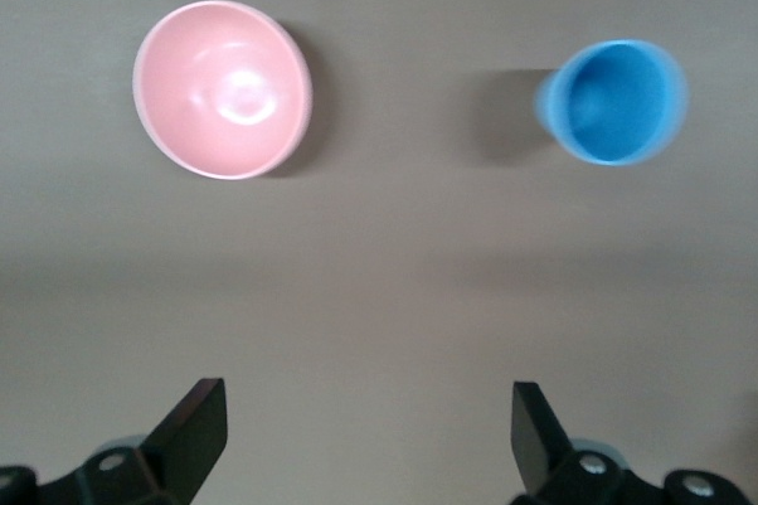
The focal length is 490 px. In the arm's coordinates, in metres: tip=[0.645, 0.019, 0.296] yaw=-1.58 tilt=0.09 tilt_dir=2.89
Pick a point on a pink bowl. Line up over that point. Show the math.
Pink bowl: at (222, 79)
Where the gripper would land: (398, 213)
Offset right in the picture ≈ -0.150 m
Offset up in the picture ≈ 0.123 m
Picture right, in the arm's axes = (cos(yaw), sin(yaw)) = (cos(-1.58), sin(-1.58)) = (-0.009, -1.000)
Picture up, in the arm's axes = (-sin(yaw), cos(yaw)) = (1.000, -0.009)
Move = offset right * picture right + offset up * picture up = -0.150 * (-0.009, -1.000) + 0.123 * (1.000, -0.009) = (0.124, 0.149) m
New position = tip + move = (0.645, 0.019) + (0.124, 0.149) = (0.769, 0.168) m
Distance to move = sqrt(0.124^2 + 0.149^2) = 0.194 m
Lined up before the move (within 0.02 m)? 0.194 >= 0.02, so no
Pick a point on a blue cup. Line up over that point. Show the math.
Blue cup: at (611, 106)
Where the gripper would land: (398, 213)
Offset right in the picture ≈ 0.181 m
Offset up in the picture ≈ 0.096 m
Picture right, in the arm's axes = (cos(yaw), sin(yaw)) = (cos(-1.58), sin(-1.58)) = (-0.009, -1.000)
Picture up, in the arm's axes = (-sin(yaw), cos(yaw)) = (1.000, -0.009)
Move = offset right * picture right + offset up * picture up = 0.181 * (-0.009, -1.000) + 0.096 * (1.000, -0.009) = (0.094, -0.182) m
New position = tip + move = (0.645, 0.019) + (0.094, -0.182) = (0.739, -0.163) m
Distance to move = sqrt(0.094^2 + (-0.182)^2) = 0.205 m
Lined up before the move (within 0.02 m)? 0.205 >= 0.02, so no
